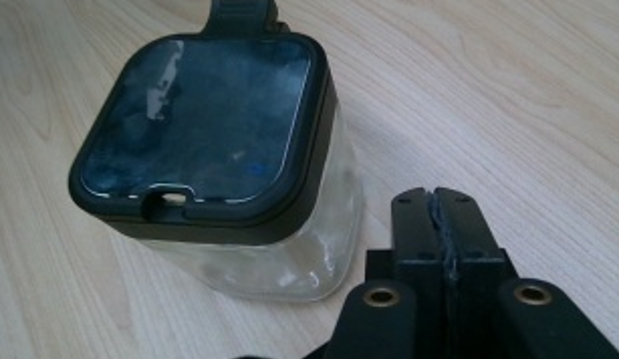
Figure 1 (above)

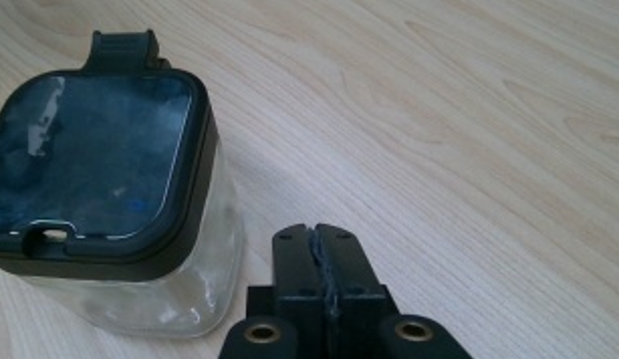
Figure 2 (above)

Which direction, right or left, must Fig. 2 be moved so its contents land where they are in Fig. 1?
right

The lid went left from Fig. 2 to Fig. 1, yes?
no

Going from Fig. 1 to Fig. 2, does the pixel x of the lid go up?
no

